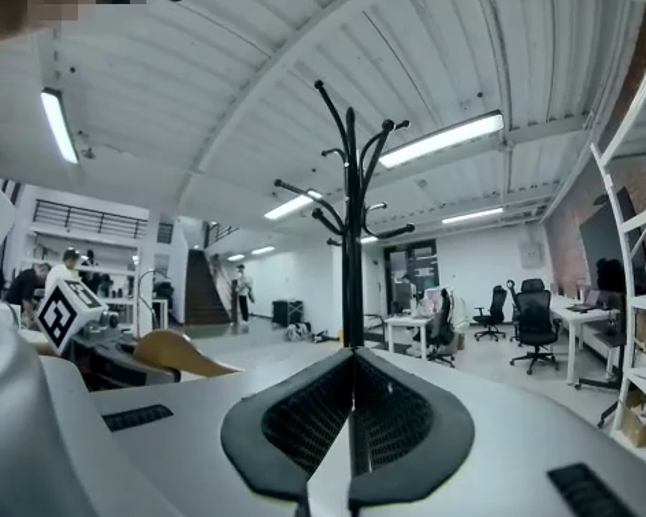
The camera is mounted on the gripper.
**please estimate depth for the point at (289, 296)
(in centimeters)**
542.6

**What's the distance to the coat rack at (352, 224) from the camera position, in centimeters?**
44.7

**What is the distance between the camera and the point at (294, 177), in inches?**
117.8

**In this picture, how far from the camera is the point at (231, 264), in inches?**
235.2

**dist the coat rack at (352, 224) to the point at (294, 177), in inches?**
111.8

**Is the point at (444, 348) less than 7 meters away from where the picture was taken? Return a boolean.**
true

